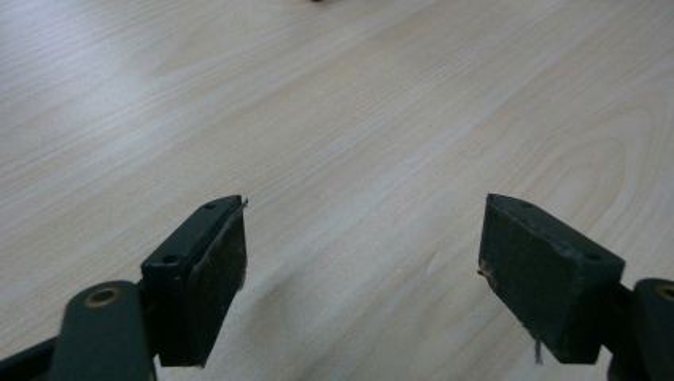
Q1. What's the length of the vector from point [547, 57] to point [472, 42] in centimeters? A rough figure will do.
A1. Taking depth into account, point [547, 57] and point [472, 42] are 4 cm apart.

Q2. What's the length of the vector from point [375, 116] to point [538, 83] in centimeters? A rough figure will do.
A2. Taking depth into account, point [375, 116] and point [538, 83] are 9 cm apart.

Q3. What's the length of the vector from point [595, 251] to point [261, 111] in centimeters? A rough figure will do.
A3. Taking depth into account, point [595, 251] and point [261, 111] are 14 cm apart.

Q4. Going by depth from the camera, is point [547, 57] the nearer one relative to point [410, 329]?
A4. No

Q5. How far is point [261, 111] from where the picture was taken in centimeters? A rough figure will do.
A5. Measured from the camera, point [261, 111] is 17 cm away.

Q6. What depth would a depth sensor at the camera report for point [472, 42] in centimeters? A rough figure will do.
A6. In camera coordinates, point [472, 42] has a depth of 20 cm.

